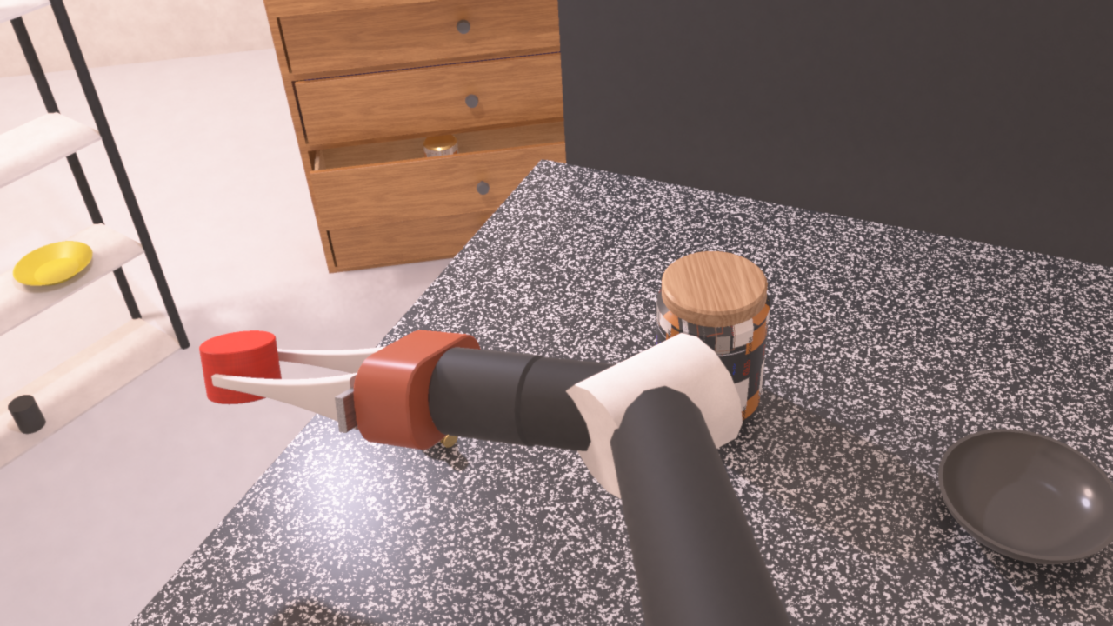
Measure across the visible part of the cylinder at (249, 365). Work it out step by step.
Real span ≈ 4.9 cm
Edges: (203, 373), (278, 361)
Span in the image = √((278 - 203)² + (373 - 361)²) = 76 px
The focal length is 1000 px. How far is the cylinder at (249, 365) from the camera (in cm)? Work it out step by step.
Distance = focal length · real span / span in the image = 1000 · 4.9 / 76 = 64.5 cm
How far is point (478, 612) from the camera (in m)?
0.684
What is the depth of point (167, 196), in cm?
261.7
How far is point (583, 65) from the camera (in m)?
1.158
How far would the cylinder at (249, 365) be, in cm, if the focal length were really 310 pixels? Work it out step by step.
Distance = focal length · real span / span in the image = 310 · 4.9 / 76 = 20.0 cm
